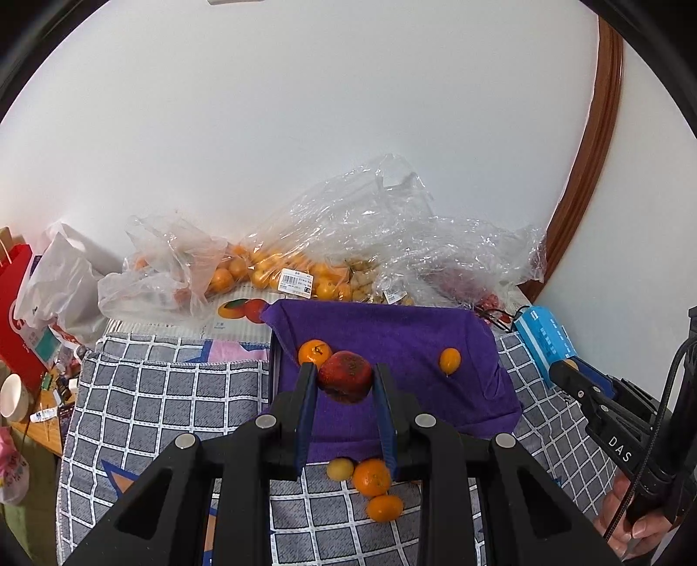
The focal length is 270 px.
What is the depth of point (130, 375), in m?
0.255
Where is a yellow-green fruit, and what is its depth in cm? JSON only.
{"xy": [340, 470], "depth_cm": 22.8}
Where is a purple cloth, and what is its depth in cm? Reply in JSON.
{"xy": [478, 399], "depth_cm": 33.3}
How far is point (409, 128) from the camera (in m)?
0.364
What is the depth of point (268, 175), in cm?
38.7
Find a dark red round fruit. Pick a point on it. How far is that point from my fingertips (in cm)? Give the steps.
Where the fingertips would meet: at (343, 372), depth ~ 13.1 cm
Dark red round fruit: at (344, 376), depth ~ 10.9 cm
Forward = object depth - fingertip depth = 10.9 - 13.1 = -2.2 cm
Right of the fingertips ~ 0.1 cm
Down from the fingertips ~ -0.4 cm
Total distance = sqrt(forward**2 + right**2 + down**2) = sqrt((-2.2)**2 + 0.1**2 + (-0.4)**2) = 2.2 cm
